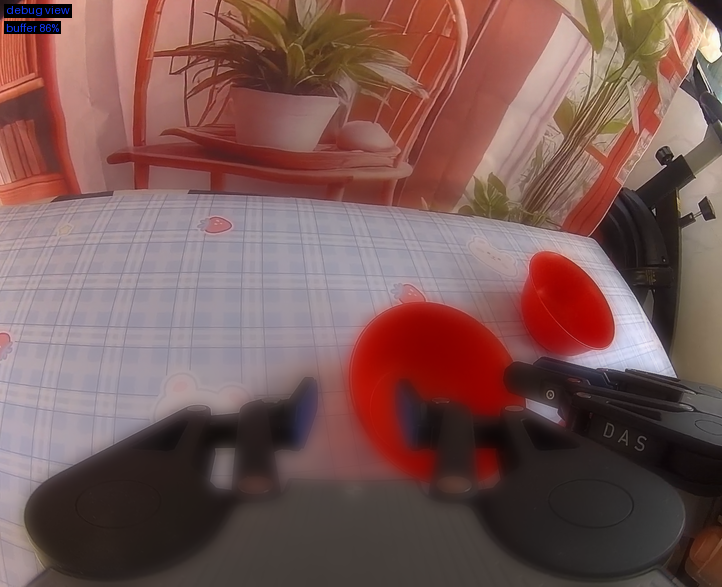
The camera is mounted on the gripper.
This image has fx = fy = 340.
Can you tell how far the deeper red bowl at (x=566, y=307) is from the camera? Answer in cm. 29.4 cm
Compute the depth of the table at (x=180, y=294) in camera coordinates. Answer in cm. 21.3 cm
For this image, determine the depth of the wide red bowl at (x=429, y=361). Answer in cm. 21.2 cm
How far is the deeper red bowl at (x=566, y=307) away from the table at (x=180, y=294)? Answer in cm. 34.6 cm
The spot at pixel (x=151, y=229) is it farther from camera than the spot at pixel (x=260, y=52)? no
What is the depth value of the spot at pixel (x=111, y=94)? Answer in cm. 25.6 cm
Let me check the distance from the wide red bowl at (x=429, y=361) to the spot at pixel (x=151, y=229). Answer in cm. 24.1 cm
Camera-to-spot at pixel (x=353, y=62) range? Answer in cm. 31.5 cm
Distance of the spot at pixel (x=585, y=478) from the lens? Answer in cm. 5.0 cm
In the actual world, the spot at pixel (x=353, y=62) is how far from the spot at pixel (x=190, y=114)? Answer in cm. 20.1 cm
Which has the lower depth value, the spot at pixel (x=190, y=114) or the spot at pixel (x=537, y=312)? the spot at pixel (x=537, y=312)
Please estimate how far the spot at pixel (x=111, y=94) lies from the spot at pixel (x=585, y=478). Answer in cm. 48.1 cm
